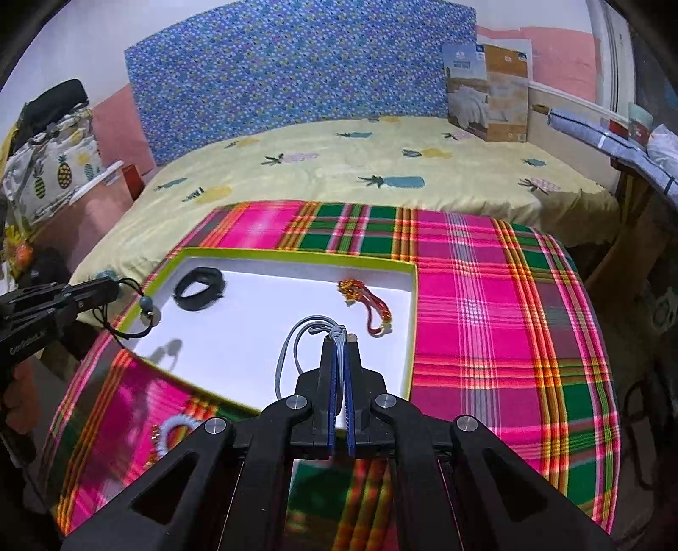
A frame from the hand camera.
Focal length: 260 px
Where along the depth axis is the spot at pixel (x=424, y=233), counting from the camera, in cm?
31.4 cm.

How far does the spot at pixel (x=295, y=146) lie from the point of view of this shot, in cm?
95.8 cm.

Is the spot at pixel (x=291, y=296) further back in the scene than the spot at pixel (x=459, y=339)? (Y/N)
Y.

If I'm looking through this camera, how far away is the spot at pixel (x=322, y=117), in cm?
118.0 cm.

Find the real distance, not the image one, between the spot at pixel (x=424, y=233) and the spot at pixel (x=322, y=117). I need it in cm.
120.8 cm.

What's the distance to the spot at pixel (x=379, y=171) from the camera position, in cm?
67.7 cm.

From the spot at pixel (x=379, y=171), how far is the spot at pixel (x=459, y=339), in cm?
59.7 cm.

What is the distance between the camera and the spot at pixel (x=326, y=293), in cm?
25.4 cm.

